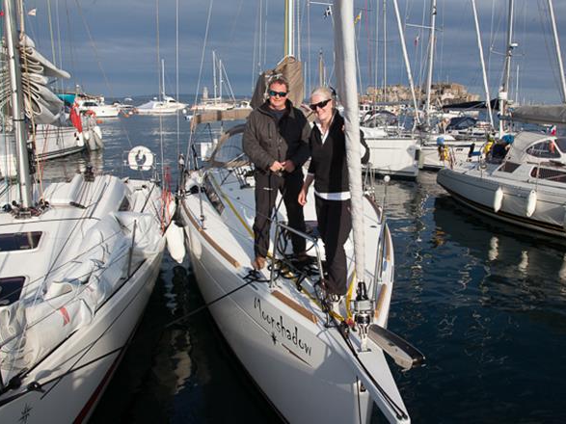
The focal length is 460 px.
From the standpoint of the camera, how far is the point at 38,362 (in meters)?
3.67

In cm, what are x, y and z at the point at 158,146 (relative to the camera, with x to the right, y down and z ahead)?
(-888, -466, 3272)

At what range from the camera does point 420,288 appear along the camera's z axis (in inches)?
307

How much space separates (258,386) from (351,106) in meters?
3.08

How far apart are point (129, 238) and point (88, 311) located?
1851 mm

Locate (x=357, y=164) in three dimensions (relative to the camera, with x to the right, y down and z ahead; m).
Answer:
(0.48, -0.31, 2.92)

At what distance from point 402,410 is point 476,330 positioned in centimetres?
438

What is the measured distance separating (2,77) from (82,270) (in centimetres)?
332

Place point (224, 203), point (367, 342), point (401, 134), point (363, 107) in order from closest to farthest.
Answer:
point (367, 342), point (224, 203), point (401, 134), point (363, 107)

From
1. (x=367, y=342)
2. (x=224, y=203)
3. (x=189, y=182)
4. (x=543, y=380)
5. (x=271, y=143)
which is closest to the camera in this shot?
(x=367, y=342)

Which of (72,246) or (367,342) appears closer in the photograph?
(367,342)

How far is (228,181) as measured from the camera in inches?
316

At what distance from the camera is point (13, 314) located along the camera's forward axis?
11.6 feet

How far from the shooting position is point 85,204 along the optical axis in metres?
7.19

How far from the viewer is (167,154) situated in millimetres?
29155

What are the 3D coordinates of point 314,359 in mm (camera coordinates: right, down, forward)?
(235, 1088, 3342)

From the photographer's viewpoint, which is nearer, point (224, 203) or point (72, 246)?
point (72, 246)

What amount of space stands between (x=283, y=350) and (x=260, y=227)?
1.24 meters

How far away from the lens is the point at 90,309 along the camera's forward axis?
14.0 ft

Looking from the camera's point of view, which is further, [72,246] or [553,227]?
[553,227]

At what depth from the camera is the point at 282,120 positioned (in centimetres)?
429

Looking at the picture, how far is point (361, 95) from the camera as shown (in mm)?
31349

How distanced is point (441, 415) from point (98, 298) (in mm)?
3644
